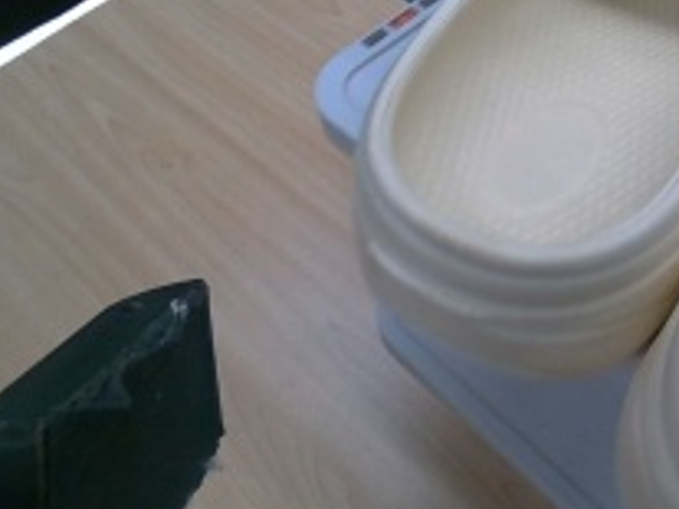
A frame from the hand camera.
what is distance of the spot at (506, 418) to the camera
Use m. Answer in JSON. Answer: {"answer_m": 0.336}
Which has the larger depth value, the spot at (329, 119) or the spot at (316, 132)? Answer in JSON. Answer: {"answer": "spot at (316, 132)"}
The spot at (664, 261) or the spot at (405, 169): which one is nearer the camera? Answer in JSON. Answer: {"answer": "spot at (664, 261)"}
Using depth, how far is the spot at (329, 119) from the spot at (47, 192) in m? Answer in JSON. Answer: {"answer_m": 0.299}
